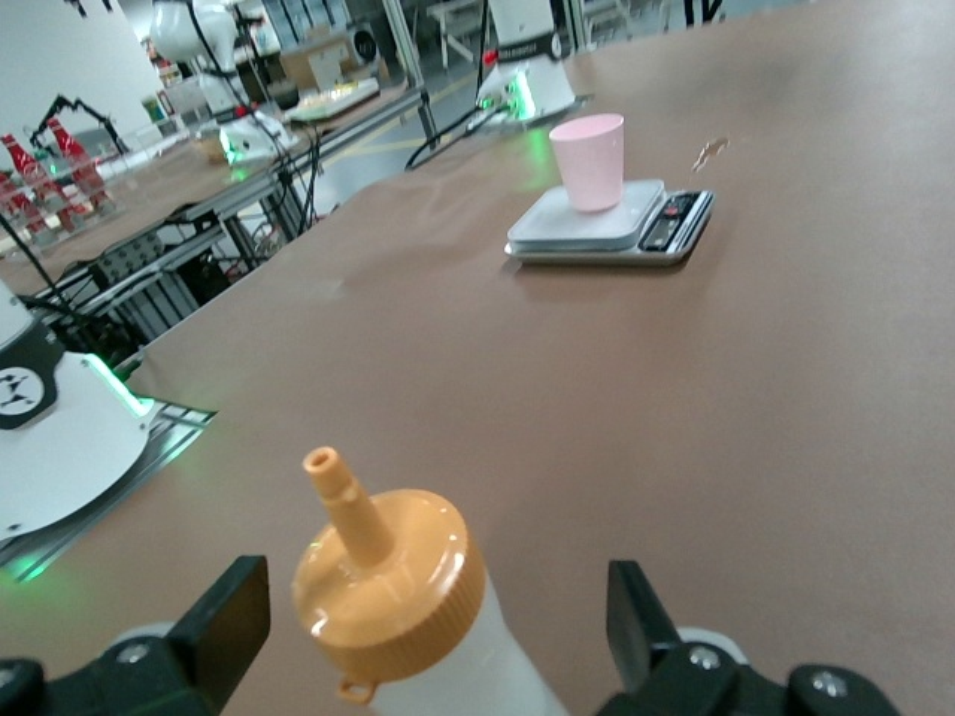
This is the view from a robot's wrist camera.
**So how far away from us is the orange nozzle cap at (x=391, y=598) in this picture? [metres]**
Somewhere near 0.147m.

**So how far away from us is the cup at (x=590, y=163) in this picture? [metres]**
Somewhere near 0.583m.

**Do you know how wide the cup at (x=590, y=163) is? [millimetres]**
Something like 65mm.

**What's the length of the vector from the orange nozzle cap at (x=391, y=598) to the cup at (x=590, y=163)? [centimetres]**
Roughly 52.5cm.

